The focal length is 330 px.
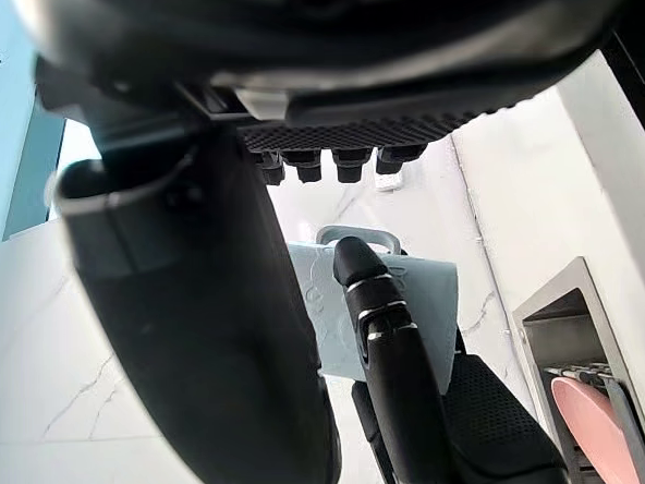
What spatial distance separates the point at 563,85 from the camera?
0.785 feet

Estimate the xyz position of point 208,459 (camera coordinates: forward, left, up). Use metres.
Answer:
(0.065, 0.022, -0.043)

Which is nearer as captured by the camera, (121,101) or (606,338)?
(121,101)

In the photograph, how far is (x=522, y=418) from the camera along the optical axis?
0.169 m

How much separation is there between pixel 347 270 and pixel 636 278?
0.179m

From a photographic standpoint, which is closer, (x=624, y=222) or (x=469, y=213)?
(x=624, y=222)

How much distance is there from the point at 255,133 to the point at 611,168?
0.246 m

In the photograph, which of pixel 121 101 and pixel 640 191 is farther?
pixel 640 191

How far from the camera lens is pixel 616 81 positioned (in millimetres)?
233

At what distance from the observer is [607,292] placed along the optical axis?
0.230 meters

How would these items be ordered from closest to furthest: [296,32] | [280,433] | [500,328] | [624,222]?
[296,32], [280,433], [624,222], [500,328]

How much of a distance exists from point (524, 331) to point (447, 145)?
0.504m

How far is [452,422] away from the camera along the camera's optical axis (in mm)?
168

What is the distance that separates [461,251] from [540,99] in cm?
51.2

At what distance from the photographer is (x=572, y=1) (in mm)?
44

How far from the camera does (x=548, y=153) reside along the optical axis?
0.277 meters

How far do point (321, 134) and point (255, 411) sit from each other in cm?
6.2

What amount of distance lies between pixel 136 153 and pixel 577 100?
291mm

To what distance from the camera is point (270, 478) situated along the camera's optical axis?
0.231 ft

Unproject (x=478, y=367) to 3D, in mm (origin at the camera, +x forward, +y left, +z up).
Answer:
(207, -99, -80)

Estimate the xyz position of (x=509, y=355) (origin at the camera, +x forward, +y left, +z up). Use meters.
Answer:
(0.641, -0.368, -0.225)

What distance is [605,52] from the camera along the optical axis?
247 millimetres

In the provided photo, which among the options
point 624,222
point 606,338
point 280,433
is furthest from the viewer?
point 606,338
